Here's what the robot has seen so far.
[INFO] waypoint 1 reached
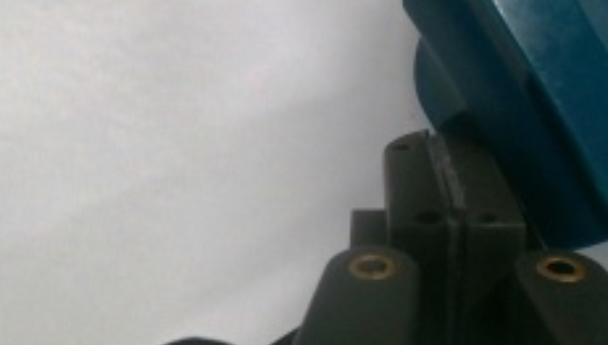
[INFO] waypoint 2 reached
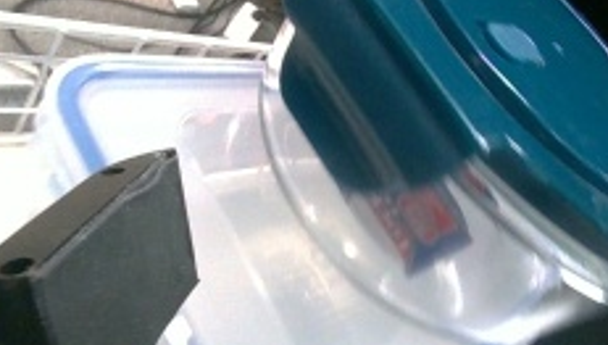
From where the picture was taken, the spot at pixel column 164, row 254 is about 9.7cm away.
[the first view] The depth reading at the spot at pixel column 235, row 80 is 14.1cm.
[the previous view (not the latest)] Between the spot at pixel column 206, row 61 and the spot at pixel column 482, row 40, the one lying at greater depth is the spot at pixel column 206, row 61.
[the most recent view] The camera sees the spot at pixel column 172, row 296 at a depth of 10.0cm.
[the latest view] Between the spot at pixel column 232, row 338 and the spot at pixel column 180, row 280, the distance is 4.4cm.
